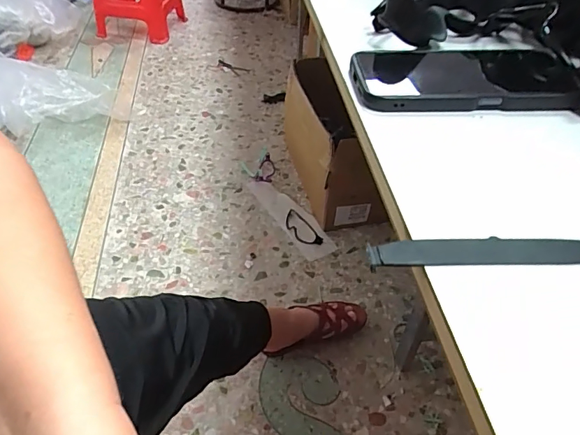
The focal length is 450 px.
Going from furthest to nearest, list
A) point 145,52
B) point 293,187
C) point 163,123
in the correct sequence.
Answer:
1. point 145,52
2. point 163,123
3. point 293,187

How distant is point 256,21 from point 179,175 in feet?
4.363

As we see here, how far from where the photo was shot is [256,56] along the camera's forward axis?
2.035 m

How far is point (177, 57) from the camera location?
6.693 feet

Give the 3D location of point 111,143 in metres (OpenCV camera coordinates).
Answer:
(-0.610, -0.252, 1.537)

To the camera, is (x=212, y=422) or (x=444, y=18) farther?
(x=212, y=422)

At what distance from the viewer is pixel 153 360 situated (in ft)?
1.632

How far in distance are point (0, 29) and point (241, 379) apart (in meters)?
1.885

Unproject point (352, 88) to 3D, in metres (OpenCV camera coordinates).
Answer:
(0.047, -0.097, 0.340)

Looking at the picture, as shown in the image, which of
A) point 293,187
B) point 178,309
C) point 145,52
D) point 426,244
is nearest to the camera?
point 426,244

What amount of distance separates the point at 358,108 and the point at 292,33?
2201 millimetres

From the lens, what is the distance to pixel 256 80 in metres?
1.914

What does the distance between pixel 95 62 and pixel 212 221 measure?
117.4cm

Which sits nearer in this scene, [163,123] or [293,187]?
[293,187]

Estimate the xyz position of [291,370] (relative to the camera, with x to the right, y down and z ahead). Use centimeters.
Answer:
(0.4, 33.5, 98.6)

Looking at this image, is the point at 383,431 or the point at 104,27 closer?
the point at 383,431

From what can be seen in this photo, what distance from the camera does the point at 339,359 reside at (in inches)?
39.69

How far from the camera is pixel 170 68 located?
1.984m

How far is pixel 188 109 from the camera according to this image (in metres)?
1.732

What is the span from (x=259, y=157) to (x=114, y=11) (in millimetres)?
1166

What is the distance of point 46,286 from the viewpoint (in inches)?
9.26

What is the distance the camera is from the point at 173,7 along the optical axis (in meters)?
2.257

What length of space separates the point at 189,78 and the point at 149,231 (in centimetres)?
86.4
